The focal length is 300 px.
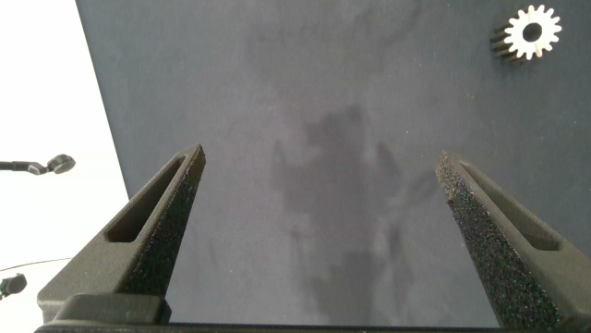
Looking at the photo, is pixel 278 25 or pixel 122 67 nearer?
pixel 278 25

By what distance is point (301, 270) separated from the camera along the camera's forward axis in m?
0.345

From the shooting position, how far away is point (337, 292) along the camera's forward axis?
0.344m

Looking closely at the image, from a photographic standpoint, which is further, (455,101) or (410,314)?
(410,314)

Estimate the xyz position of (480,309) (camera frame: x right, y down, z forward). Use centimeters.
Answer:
(20.2, 15.6, 32.4)

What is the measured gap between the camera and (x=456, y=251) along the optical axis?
1.038ft

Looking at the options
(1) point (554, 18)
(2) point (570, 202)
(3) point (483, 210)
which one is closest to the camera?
(3) point (483, 210)

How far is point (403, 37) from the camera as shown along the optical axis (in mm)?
285

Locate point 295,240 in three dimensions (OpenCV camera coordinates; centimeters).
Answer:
(0.1, 8.5, 33.9)

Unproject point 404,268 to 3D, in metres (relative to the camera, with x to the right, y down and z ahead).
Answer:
(0.120, 0.113, 0.328)

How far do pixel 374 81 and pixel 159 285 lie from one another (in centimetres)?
27.0

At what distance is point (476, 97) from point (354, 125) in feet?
0.388

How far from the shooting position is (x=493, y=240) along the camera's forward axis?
0.086 meters

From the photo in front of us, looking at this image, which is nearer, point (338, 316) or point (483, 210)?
point (483, 210)

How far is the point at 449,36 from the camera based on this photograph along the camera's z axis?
0.280m

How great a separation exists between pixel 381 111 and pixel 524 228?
226 mm

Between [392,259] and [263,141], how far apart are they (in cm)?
19.1

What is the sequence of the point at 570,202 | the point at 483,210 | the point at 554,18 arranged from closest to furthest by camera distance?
the point at 483,210 < the point at 554,18 < the point at 570,202

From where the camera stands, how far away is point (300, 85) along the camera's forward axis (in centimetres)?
30.6

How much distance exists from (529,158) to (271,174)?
0.259m

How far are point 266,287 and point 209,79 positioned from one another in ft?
0.805

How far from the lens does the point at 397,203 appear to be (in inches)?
12.43

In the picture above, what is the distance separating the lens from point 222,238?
35.1 centimetres
